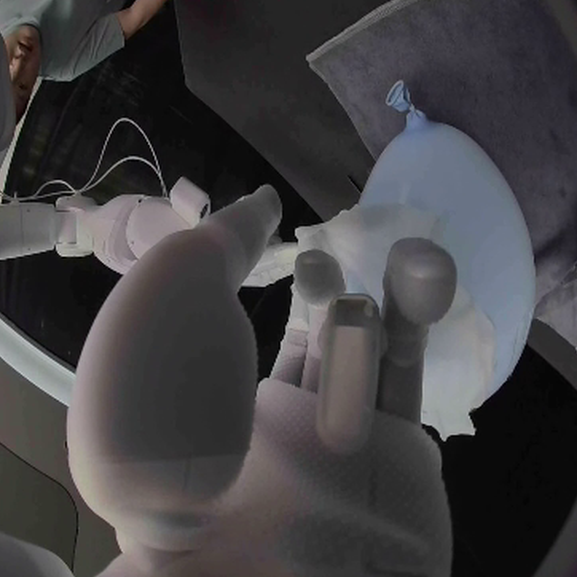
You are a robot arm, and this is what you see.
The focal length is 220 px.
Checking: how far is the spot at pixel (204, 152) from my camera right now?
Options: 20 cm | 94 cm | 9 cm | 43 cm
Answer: 94 cm
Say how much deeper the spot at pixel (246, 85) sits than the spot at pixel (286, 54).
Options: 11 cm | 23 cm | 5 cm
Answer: 11 cm
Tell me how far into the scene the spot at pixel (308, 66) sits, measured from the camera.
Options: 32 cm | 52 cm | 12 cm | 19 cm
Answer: 19 cm
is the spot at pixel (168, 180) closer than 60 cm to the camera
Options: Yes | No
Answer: No
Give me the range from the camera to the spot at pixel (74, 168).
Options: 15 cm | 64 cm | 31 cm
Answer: 64 cm
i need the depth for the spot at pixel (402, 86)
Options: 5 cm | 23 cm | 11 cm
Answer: 11 cm
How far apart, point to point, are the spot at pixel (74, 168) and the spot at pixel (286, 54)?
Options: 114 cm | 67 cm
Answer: 114 cm
